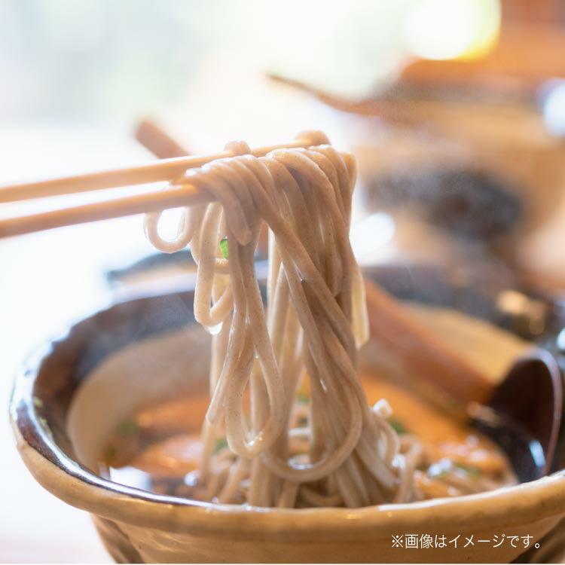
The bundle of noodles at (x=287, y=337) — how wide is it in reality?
5.0 centimeters
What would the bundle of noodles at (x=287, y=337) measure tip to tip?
12.0 centimeters
